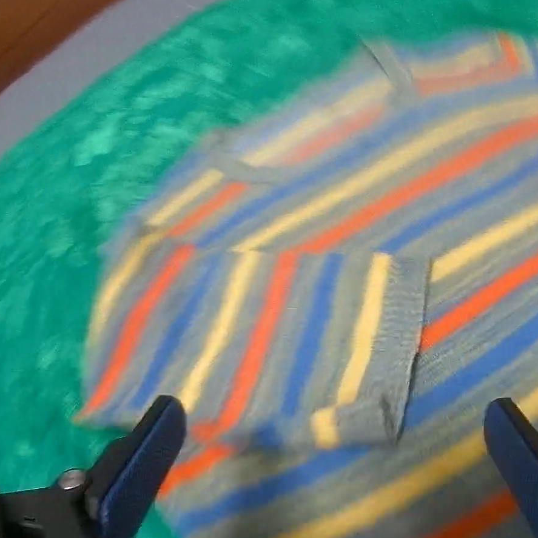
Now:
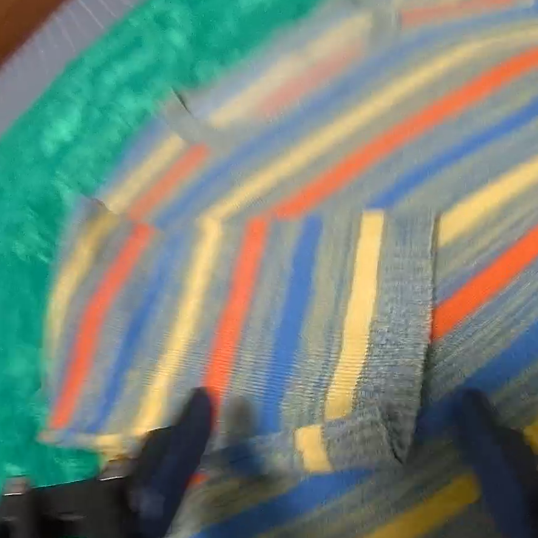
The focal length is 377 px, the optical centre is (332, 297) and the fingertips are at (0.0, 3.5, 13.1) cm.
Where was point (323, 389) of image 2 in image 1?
[335, 383]
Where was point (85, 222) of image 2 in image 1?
[135, 235]
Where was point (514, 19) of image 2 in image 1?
[513, 89]
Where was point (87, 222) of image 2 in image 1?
[136, 235]
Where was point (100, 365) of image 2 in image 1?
[142, 357]
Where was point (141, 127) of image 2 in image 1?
[180, 156]
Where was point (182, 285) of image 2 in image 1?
[220, 298]
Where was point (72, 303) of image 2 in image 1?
[118, 303]
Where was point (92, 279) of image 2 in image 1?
[138, 284]
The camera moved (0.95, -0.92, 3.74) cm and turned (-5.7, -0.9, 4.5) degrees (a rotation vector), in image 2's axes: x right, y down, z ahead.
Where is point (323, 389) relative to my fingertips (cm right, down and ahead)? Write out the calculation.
Same point in image 1: (335, 383)
Lens distortion: small
With the camera's turn undone = (335, 383) rotated by (5.7, 0.9, -4.5) degrees = (346, 344)
Disparity in y = 344 - 389 = -45 px
Pixels from centre = 344 - 297 = 47 px
Depth = (focal length * move down - pixels from centre * move ahead) / disparity = (377 * (-0.92) - 47 * 3.74) / (-45) = (-346.84 - 175.78) / (-45) = -522.62 / (-45) = 11.6 cm
Right of the camera = (x - centre x) * depth / focal length = (323 - 332) * 11.6 / 377 = -0.3 cm
Down from the camera = (y - centre y) * depth / focal length = (389 - 297) * 11.6 / 377 = 2.8 cm
From the fingertips = (right, down, depth) - fingertips = (-0.3, 2.8, 11.6) - (0.0, 3.5, 13.1) = (-0.3, -0.7, -1.5) cm
Between the fingers? yes
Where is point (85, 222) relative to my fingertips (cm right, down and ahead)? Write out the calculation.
Same point in image 1: (135, 235)
Lens distortion: too large to triangulate
Depth: about 18.8 cm
Right of the camera: about -14.8 cm
Down from the camera: about -4.5 cm
From the fingertips = (right, down, depth) - fingertips = (-14.8, -4.5, 18.8) - (0.0, 3.5, 13.1) = (-14.8, -8.0, 5.7) cm
Between the fingers? no
